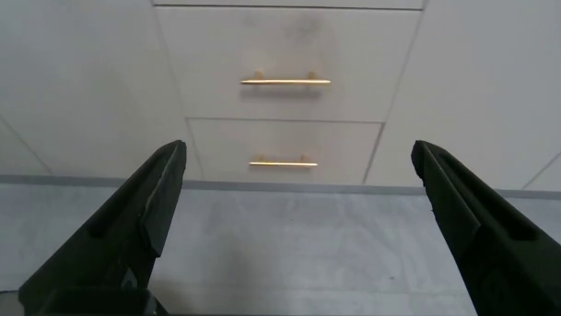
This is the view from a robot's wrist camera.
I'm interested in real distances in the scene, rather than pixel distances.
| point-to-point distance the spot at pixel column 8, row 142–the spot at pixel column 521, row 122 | 1.16 metres. |
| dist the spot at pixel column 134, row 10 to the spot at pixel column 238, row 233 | 0.51 metres. |
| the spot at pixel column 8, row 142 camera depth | 0.73 metres. |
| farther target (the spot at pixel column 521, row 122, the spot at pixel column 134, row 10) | The spot at pixel column 521, row 122. |
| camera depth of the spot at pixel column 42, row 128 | 0.69 metres. |
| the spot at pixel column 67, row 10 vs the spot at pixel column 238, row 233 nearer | The spot at pixel column 67, row 10. |
